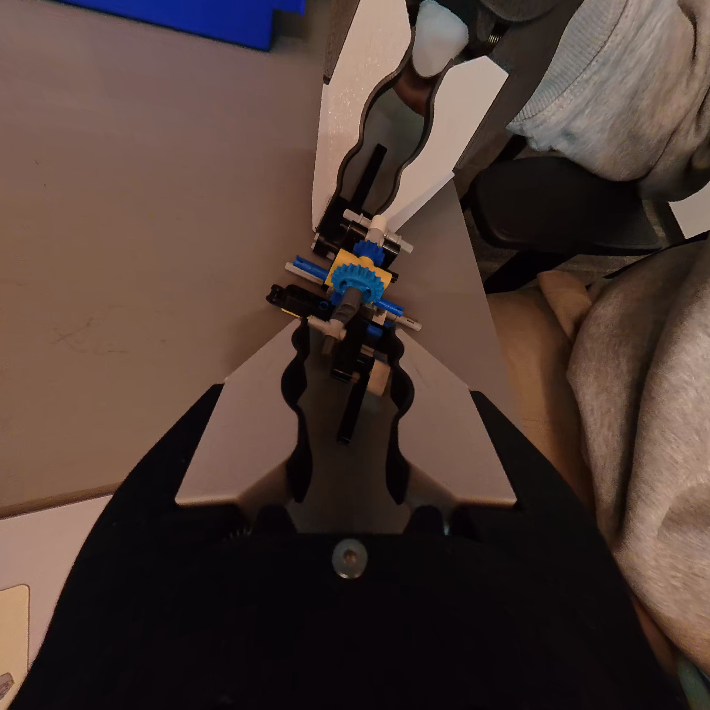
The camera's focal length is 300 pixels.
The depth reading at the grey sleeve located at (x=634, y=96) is 220 millimeters.
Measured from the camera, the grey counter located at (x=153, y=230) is 152 millimeters away.
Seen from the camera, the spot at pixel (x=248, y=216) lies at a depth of 172 millimeters.
